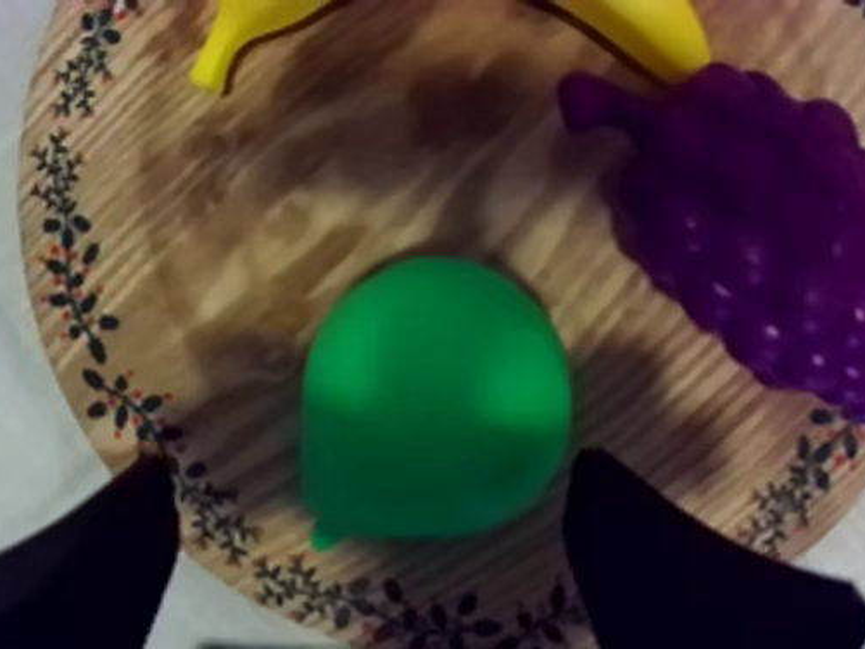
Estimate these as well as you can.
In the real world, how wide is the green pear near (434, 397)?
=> 2.3 inches
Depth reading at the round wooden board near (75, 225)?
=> 7.6 inches
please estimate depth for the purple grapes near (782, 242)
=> 5.0 inches
